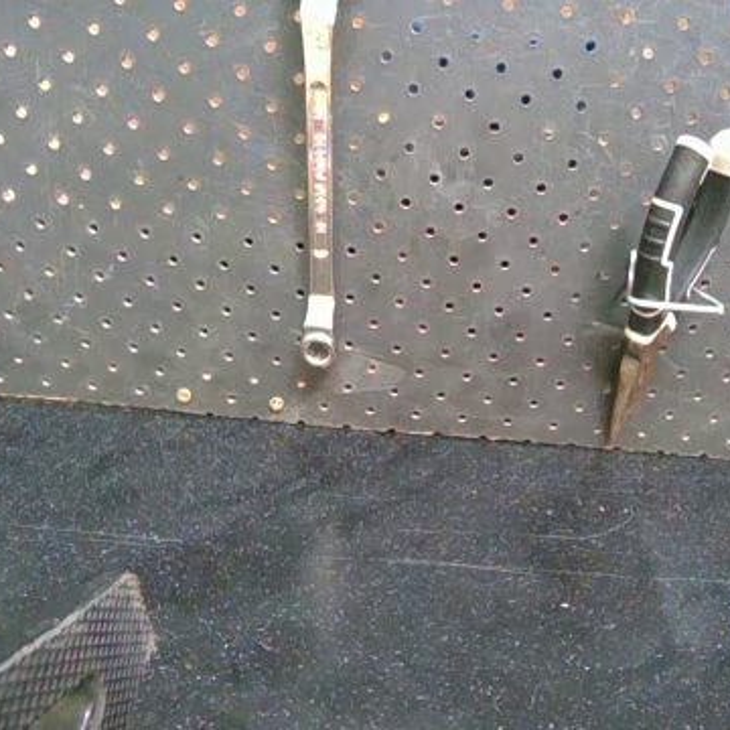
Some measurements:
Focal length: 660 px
Relative to the gripper, where exactly is the wrench at pixel 315,185: left/right, above/below, ahead/behind? In mm, please.
Answer:
left 72 millimeters / up 13 millimeters / forward 248 millimeters
What's the spacing between the jaw tips and the pliers at pixel 666,266? In mm, please.
Answer:
247 millimeters
